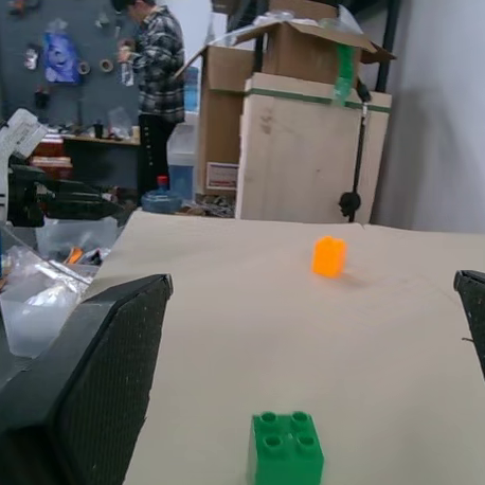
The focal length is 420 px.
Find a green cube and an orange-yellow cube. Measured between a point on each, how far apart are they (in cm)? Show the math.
Green cube: at (285, 449), depth ≈ 19.7 cm
Orange-yellow cube: at (329, 250), depth ≈ 50.8 cm
Difference in the image plane ≈ 10.6 cm
Depth difference = 50.8 - 19.7 = 31.1 cm
Straight-line distance = sqrt(difference in the image plane^2 + depth difference^2) = sqrt(10.6^2 + 31.1^2) = 32.9 cm
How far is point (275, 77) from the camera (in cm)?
110.2
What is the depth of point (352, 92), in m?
1.18
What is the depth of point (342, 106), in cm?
119.1
